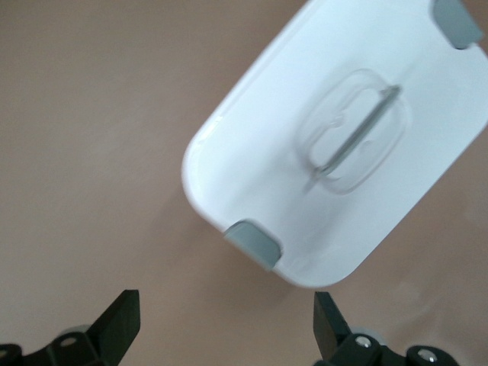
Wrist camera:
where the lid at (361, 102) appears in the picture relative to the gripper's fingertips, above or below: Above.
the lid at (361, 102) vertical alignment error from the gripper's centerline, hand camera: 138 mm up.
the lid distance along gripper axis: 161 mm.
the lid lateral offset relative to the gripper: 133 mm to the right.
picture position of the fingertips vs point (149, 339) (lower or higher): Higher.
